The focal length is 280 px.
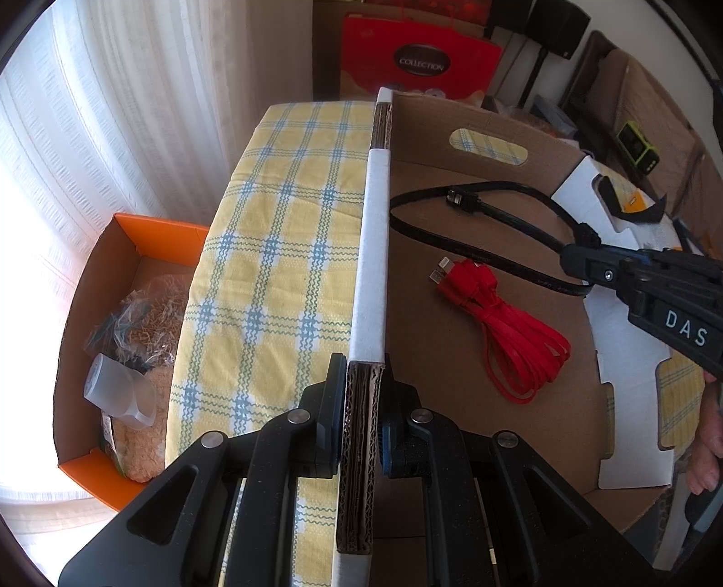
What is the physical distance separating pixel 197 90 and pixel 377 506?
0.377 m

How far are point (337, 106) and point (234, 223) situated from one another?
0.169 meters

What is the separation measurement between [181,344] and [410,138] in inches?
7.95

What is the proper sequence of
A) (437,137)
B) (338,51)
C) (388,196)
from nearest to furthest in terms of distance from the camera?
1. (388,196)
2. (437,137)
3. (338,51)

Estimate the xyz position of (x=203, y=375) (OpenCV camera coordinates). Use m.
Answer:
(-0.082, 0.043, 0.125)

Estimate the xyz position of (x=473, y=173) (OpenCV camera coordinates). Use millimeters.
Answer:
(90, -97, 199)

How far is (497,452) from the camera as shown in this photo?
2.41 inches

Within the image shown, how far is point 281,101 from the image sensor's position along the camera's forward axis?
34.6 centimetres

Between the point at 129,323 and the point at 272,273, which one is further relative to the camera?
the point at 129,323

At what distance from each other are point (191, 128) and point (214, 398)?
29.8 centimetres

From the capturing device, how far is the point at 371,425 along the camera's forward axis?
74mm

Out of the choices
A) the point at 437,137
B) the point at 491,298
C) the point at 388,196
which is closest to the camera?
the point at 388,196

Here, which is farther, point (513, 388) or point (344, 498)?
point (513, 388)

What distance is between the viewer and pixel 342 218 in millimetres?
172

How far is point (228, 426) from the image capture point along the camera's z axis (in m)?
0.116

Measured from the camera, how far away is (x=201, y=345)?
13.1 cm

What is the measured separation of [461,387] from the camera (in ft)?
0.426

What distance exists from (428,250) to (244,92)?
11.05 inches

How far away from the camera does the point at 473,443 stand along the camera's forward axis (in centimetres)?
7.0

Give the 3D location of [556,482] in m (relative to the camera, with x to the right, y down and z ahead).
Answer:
(0.050, 0.048, 0.046)

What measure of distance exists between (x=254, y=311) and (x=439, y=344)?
98mm

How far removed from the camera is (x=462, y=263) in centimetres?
13.2

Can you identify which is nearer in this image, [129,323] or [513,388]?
[513,388]
